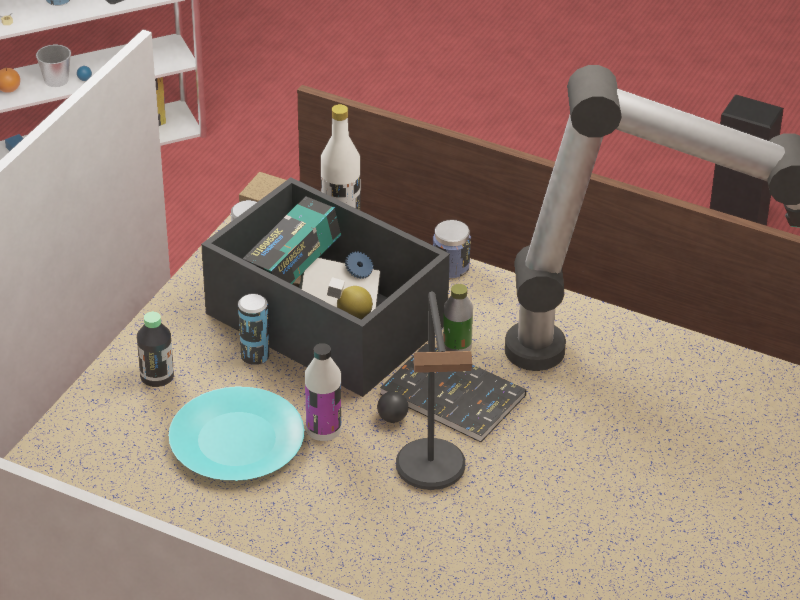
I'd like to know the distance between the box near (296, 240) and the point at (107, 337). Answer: 0.70 m.
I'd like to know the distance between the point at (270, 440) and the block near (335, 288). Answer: 0.31 m.
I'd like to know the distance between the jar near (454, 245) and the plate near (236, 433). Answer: 0.60 m.
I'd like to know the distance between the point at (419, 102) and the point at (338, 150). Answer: 1.88 m.
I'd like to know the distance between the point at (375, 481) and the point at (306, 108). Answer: 1.03 m.
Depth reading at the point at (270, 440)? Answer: 3.93 m.
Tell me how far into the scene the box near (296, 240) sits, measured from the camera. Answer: 4.09 m.
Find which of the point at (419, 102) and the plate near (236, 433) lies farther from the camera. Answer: The point at (419, 102).
